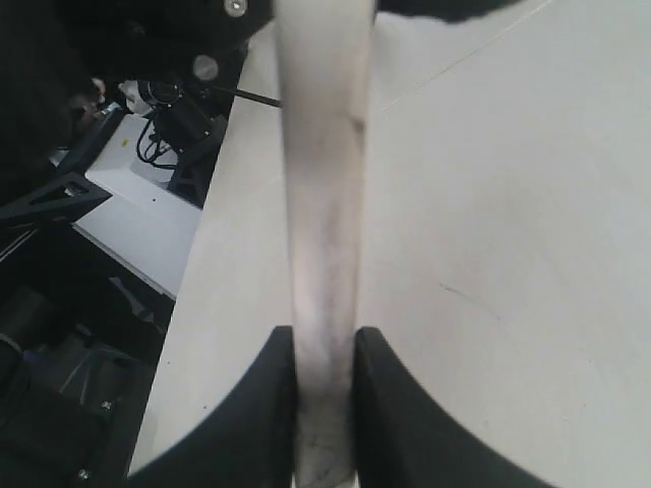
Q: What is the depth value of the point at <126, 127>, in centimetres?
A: roughly 140.7 cm
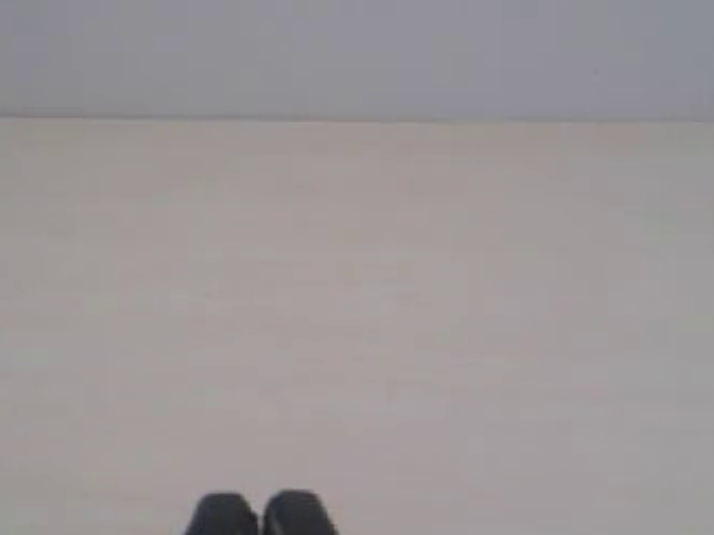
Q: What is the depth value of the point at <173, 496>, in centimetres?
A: roughly 39.3 cm
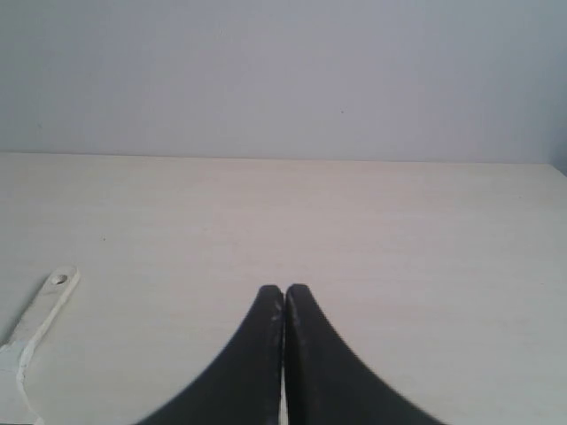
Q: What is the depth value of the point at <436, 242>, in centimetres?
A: roughly 49.7 cm
